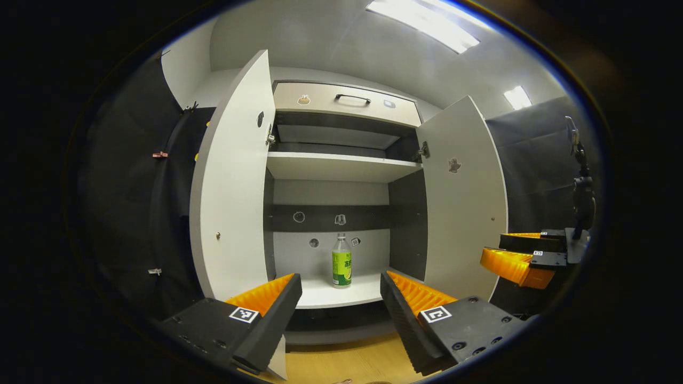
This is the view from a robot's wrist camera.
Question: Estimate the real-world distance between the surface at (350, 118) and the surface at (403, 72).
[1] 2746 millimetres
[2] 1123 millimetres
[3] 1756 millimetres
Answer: 3

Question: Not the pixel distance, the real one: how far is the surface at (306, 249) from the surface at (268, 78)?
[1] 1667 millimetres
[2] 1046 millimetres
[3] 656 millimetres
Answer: 3

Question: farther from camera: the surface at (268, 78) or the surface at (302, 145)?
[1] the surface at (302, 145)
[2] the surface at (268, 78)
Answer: 1

